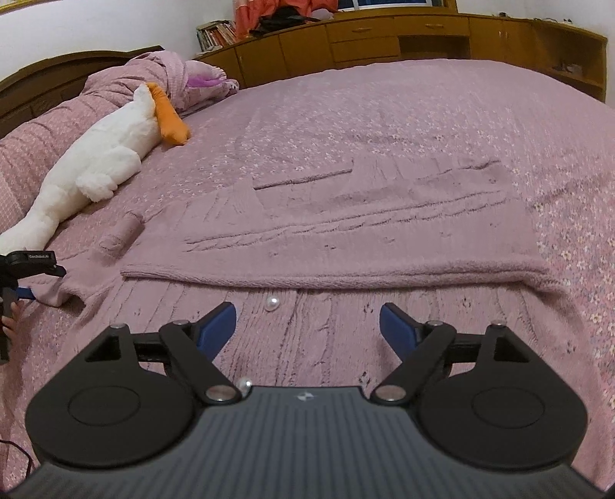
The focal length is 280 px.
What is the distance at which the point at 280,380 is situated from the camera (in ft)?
0.55

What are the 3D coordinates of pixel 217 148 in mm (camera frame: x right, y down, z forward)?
(-202, -208, 607)

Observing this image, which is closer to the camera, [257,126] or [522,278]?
[522,278]

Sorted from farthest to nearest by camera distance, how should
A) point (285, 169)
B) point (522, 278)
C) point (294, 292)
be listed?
point (285, 169), point (294, 292), point (522, 278)

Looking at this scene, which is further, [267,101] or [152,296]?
[267,101]

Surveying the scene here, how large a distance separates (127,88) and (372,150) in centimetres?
102.2

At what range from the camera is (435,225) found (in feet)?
0.79

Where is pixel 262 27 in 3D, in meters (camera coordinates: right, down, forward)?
(-0.369, -1.763, 1.869)

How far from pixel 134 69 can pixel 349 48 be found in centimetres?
163.2

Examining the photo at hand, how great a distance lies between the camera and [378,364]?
0.16m

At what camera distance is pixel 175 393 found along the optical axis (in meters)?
0.05

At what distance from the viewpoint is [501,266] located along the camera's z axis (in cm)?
17.2

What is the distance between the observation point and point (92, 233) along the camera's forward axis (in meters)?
0.45

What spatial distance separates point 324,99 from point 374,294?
0.66m

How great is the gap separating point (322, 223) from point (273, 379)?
16.2 centimetres

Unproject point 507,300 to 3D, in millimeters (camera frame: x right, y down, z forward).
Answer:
(143, 43, 165)

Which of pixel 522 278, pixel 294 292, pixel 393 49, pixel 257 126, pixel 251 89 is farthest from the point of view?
pixel 393 49

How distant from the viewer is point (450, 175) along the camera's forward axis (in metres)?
0.29

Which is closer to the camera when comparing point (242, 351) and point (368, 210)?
point (242, 351)

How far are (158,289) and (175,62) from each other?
1.26 meters

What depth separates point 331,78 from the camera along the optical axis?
104.2cm

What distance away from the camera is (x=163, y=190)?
0.49 metres

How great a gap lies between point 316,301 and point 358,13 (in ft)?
8.41
